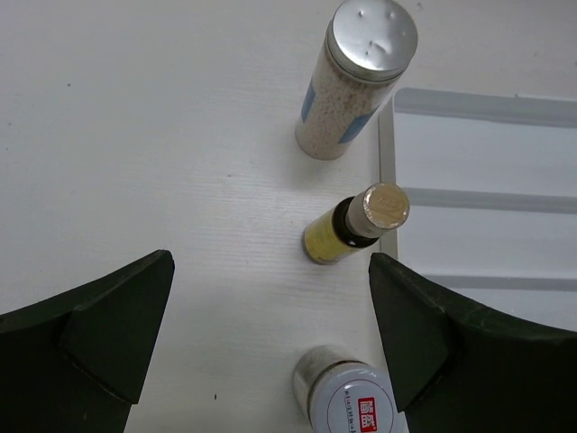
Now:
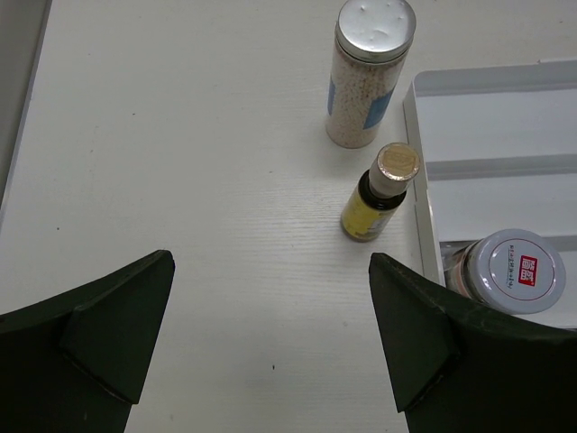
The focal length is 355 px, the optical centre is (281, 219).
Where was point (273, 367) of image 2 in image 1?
[215, 397]
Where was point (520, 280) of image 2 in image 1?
hidden
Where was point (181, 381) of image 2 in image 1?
hidden
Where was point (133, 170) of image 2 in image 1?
[64, 154]
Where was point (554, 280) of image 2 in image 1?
hidden
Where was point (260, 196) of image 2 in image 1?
[215, 202]
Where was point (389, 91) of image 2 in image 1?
[374, 109]
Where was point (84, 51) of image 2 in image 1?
out of view
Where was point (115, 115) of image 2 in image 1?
[45, 83]
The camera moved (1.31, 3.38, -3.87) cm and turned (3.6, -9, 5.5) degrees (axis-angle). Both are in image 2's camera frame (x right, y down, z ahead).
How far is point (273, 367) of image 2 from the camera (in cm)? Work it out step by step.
Same point in image 1: (215, 397)
Lens distortion: small
With the camera's turn undone = (215, 397) rotated by (-3.6, 9, -5.5) degrees = (289, 426)
Parallax in y = 426 - 367 = 59 px
Pixels from centre = 426 - 219 = 207 px
Depth = (focal length * move down - pixels from centre * move ahead) / parallax = (355 * 3.38 - 207 * (-3.87)) / 59 = (1199.9 - (-801.09)) / 59 = 2000.99 / 59 = 33.9 cm
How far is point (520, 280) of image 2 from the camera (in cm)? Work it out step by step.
Same point in image 1: hidden, so can't triangulate
Depth ≈ 24.8 cm
